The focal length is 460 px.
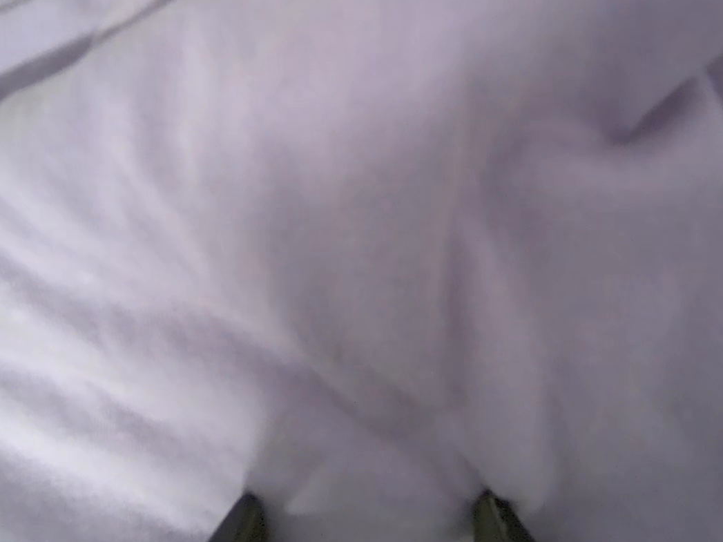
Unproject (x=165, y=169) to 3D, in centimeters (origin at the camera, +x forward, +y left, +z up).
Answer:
(8.6, 3.6, 1.8)

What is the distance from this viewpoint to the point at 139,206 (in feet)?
0.289

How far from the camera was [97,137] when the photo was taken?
0.288 feet

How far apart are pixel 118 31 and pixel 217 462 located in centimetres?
8.5

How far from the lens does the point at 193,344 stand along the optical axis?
0.303 feet

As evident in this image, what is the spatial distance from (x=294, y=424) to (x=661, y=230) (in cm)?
7.2

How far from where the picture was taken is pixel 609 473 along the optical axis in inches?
3.07

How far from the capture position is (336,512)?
8.9cm

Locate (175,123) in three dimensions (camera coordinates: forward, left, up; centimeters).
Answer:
(8.6, 3.4, 2.6)

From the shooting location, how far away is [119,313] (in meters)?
0.093

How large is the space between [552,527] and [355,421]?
0.125 ft

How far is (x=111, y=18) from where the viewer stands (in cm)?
9.7

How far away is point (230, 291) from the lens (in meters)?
0.090

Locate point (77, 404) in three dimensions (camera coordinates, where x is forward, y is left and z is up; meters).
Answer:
(0.098, 0.058, -0.025)

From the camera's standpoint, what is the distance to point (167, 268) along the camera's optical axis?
0.091 m

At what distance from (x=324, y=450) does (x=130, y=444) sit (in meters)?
0.040

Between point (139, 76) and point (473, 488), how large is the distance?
0.095 metres

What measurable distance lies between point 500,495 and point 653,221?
2.02 inches
